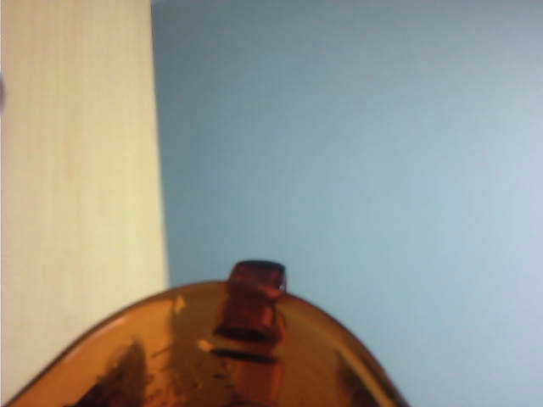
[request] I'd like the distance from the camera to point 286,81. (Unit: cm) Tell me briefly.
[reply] 68.0 cm from the camera.
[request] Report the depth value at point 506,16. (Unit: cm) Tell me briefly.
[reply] Depth: 66.1 cm.
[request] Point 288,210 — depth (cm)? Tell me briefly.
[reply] Around 64.2 cm.
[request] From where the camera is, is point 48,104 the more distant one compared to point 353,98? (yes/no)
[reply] no
